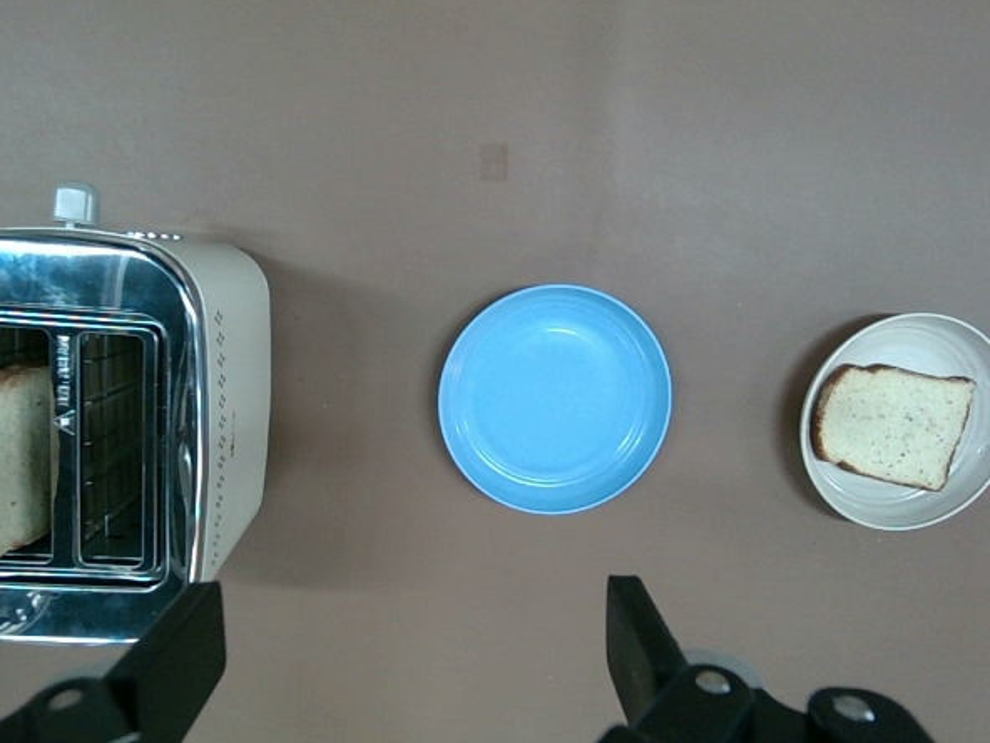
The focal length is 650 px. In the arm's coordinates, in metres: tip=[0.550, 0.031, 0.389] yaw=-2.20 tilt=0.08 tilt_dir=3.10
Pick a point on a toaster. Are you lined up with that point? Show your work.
Toaster: at (147, 323)
Spot straight below the gripper: (427, 349)
Offset right in the image ≈ -0.154 m
Offset up in the image ≈ 0.047 m
Image right, in the arm's axes = (cos(yaw), sin(yaw)) = (cos(-2.20), sin(-2.20)) = (-0.589, -0.808)
Image up, in the arm's axes = (-sin(yaw), cos(yaw)) = (0.808, -0.589)
Move = offset right × image right + offset up × image up = -0.154 × (-0.589, -0.808) + 0.047 × (0.808, -0.589) = (0.129, 0.097) m
Goal = tip + move = (0.550, 0.031) + (0.129, 0.097) = (0.679, 0.128) m
Distance to move = √(0.129² + 0.097²) = 0.161 m
Lined up (within 0.02 m)? 0.161 ≥ 0.02, so no
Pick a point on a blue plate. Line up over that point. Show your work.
Blue plate: at (557, 375)
Spot straight below the gripper: (427, 349)
Offset right in the image ≈ 0.111 m
Offset up in the image ≈ -0.025 m
Image right, in the arm's axes = (cos(yaw), sin(yaw)) = (cos(-2.20), sin(-2.20)) = (-0.589, -0.808)
Image up, in the arm's axes = (-sin(yaw), cos(yaw)) = (0.808, -0.589)
Move = offset right × image right + offset up × image up = 0.111 × (-0.589, -0.808) + (-0.025) × (0.808, -0.589) = (-0.086, -0.075) m
Goal = tip + move = (0.550, 0.031) + (-0.086, -0.075) = (0.464, -0.044) m
Distance to move = √((-0.086)² + (-0.075)²) = 0.114 m
Lined up to begin with (within 0.02 m)? 0.114 ≥ 0.02, so no
